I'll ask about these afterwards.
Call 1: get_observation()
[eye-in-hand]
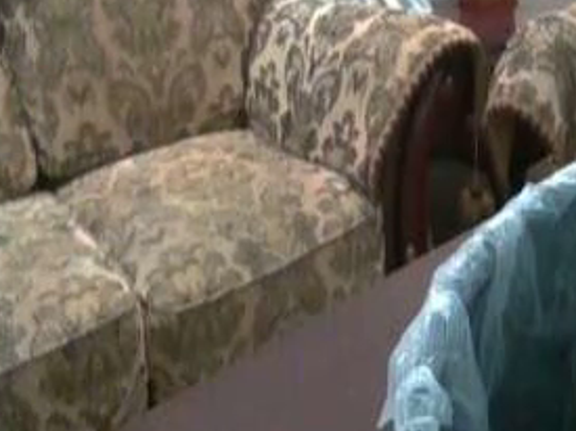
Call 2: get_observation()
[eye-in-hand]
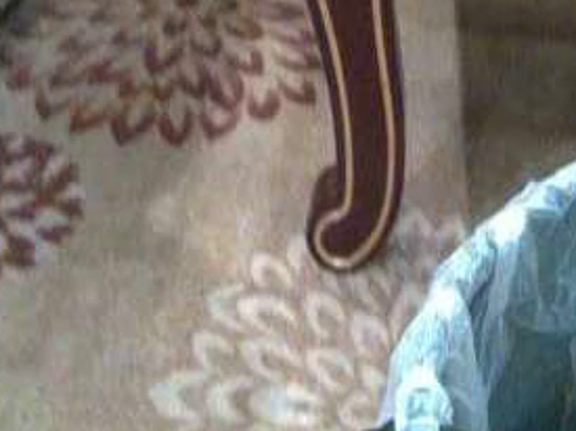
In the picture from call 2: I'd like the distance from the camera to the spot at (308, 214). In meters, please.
0.73 m.
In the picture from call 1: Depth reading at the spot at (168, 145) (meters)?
1.80 m.
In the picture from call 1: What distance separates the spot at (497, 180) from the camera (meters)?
1.57 m.
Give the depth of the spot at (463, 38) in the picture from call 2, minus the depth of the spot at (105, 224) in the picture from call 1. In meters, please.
-0.45 m.
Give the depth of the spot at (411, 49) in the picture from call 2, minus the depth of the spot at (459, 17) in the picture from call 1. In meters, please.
-1.38 m.
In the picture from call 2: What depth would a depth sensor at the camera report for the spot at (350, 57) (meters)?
0.61 m.
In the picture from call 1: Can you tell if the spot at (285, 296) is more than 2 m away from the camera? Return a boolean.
False
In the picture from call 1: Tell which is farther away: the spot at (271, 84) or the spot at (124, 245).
The spot at (271, 84).
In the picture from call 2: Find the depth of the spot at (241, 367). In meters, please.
0.66 m.
